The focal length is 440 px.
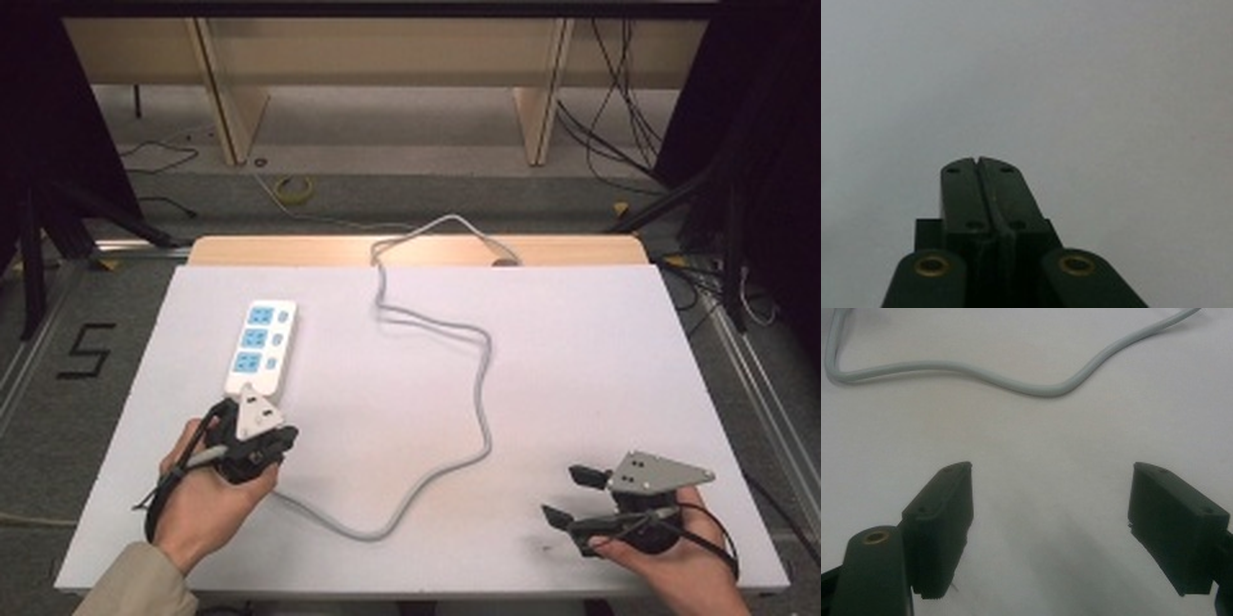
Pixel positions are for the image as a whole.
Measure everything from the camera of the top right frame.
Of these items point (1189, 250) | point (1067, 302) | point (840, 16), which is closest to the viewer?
point (1067, 302)

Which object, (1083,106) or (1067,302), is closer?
(1067,302)

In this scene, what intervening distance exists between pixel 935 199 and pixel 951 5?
0.113 metres

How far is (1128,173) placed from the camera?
19.3 cm

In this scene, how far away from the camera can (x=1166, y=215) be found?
18.5 centimetres

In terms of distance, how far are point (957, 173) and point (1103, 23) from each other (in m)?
0.149

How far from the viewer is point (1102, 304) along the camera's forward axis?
0.214ft

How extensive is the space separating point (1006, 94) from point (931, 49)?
0.048 m

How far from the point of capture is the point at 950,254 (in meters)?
0.073

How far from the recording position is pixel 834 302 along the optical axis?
0.524 ft

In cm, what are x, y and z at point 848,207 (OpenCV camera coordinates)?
(-7.7, 2.3, 17.9)

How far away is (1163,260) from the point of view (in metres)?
0.176

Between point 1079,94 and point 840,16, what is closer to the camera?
point 1079,94

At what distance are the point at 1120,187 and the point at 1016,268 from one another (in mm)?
116

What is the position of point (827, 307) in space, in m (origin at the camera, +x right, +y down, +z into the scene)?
(-0.077, 0.060, 0.159)

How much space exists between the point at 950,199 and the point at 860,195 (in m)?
0.106

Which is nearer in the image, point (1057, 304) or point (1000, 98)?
point (1057, 304)

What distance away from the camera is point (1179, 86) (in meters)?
0.214

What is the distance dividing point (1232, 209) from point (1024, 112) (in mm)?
91

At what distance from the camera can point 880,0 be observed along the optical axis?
0.778 ft

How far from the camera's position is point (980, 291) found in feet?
0.263

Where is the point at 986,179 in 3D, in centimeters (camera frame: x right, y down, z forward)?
(-1.0, 0.6, 10.7)

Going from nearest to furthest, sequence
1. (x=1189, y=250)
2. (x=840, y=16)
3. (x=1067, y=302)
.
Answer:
(x=1067, y=302) < (x=1189, y=250) < (x=840, y=16)
